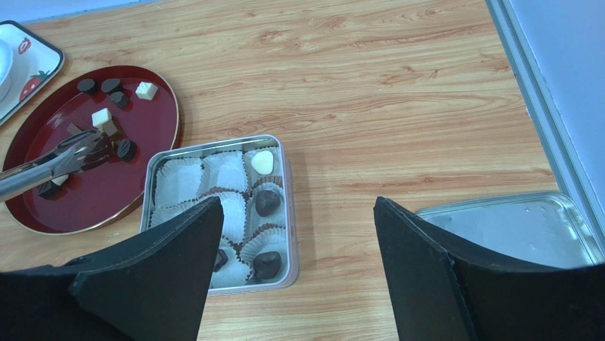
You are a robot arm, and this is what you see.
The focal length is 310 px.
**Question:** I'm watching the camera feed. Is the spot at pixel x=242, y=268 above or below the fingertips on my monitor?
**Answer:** The spot at pixel x=242, y=268 appears below the fingertips in the photo.

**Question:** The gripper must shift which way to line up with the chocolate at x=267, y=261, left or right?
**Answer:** Should be left.

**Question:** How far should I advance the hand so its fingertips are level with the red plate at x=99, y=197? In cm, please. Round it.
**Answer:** I'd say 18 cm.

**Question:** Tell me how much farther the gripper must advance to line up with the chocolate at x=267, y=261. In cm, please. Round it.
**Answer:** 6 cm in the pointing direction.

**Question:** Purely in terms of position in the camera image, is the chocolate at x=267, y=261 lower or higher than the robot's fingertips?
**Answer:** In the camera image, the chocolate at x=267, y=261 appears lower than the robot's fingertips.

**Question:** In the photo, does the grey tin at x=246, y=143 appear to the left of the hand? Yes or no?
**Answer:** Yes

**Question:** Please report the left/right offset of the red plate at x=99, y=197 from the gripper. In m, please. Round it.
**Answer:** It's 0.30 m left.

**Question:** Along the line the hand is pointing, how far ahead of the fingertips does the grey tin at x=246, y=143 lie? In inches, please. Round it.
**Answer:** About 8 in along the axis.

